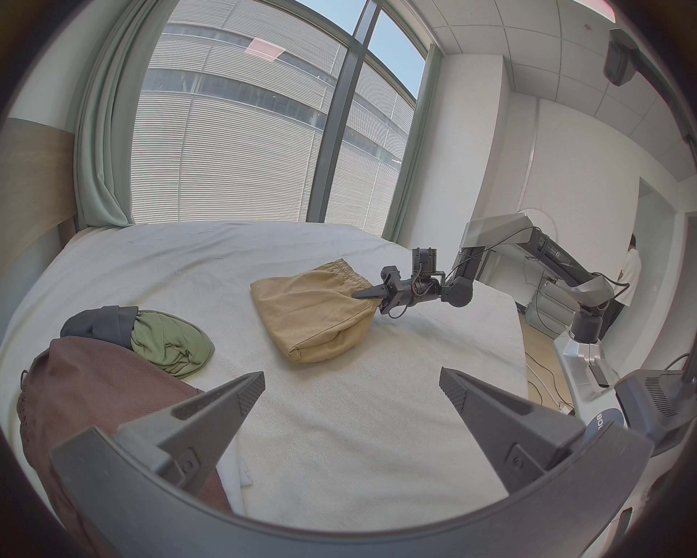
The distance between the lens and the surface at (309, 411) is 21 cm.
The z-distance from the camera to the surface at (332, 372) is 28 cm.
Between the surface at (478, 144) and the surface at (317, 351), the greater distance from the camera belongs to the surface at (478, 144).
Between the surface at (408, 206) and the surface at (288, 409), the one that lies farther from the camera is the surface at (408, 206).
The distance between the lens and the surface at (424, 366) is 33 cm.
